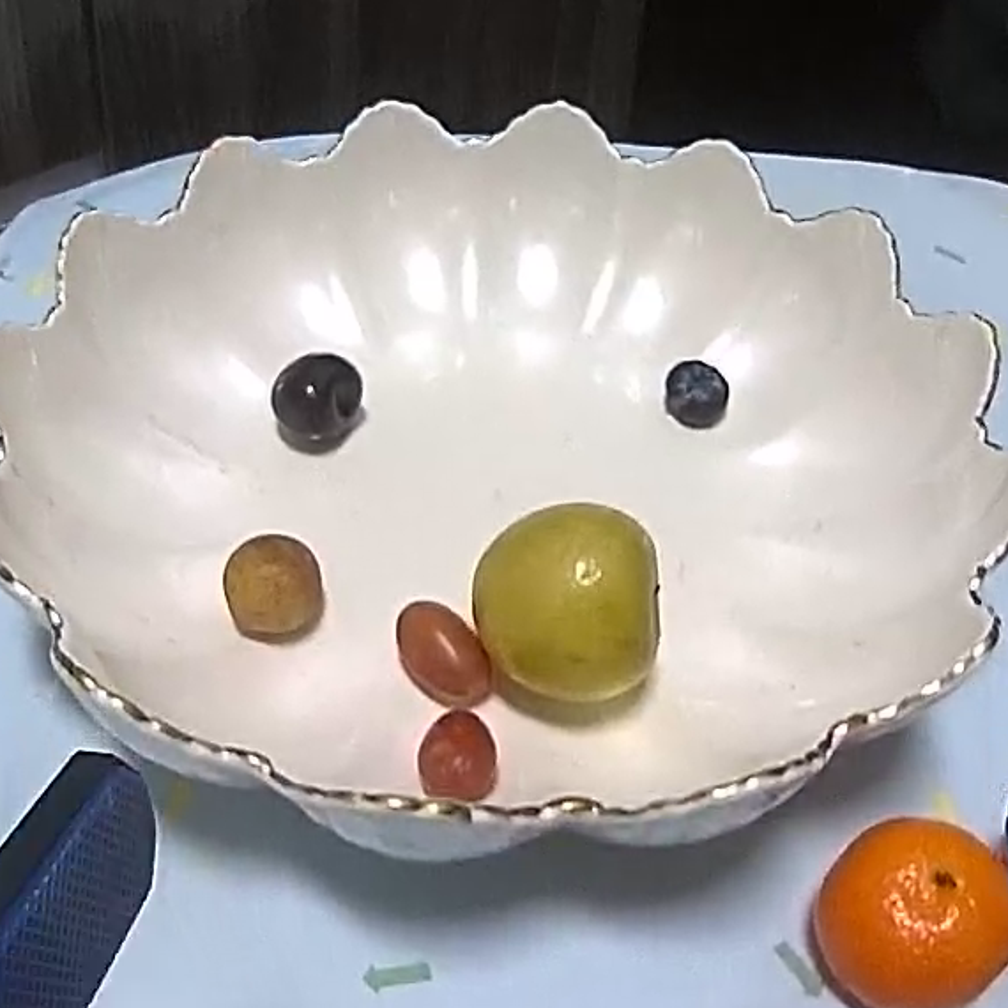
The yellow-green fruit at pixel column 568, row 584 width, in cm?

4.3cm

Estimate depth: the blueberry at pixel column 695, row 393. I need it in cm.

35.0cm

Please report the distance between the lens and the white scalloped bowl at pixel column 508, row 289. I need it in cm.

38.0cm

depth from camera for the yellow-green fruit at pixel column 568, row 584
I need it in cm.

24.5cm

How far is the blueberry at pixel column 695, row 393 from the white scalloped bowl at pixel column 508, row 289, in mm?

80mm

